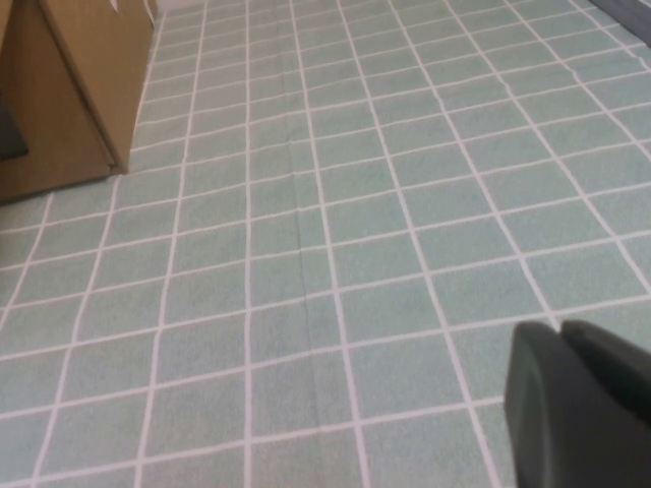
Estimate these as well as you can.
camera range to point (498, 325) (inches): 11.3
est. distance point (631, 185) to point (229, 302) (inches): 9.1
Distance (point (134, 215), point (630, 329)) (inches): 11.9
